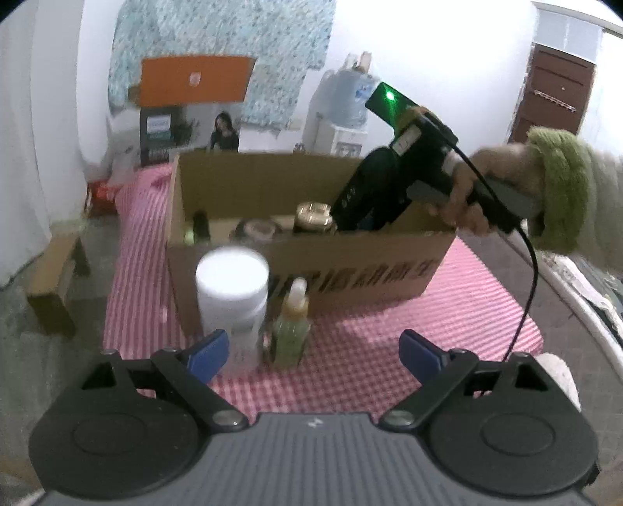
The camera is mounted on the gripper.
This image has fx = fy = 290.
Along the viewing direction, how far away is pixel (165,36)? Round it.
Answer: That's 1.15 metres.
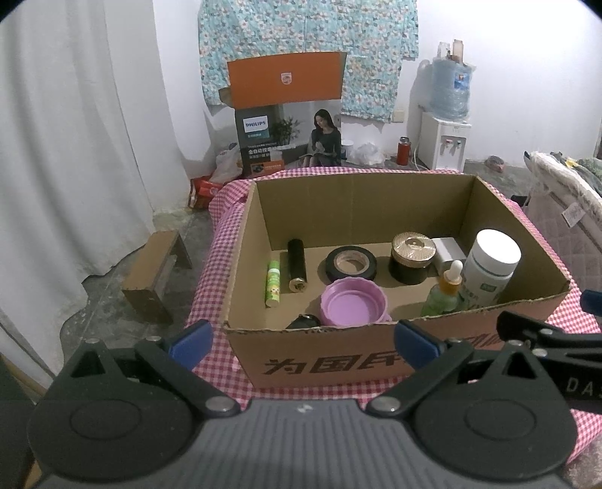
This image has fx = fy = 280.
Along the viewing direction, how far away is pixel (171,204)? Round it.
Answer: That's 1.42 metres.
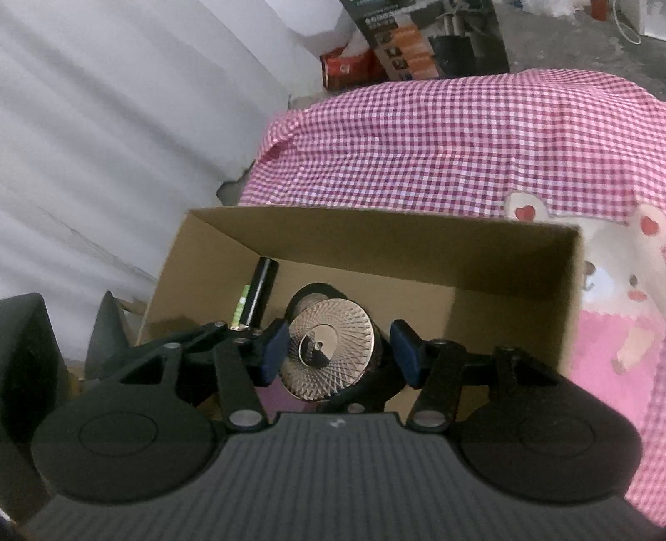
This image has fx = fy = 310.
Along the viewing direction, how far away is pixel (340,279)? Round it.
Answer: That's 0.32 metres.
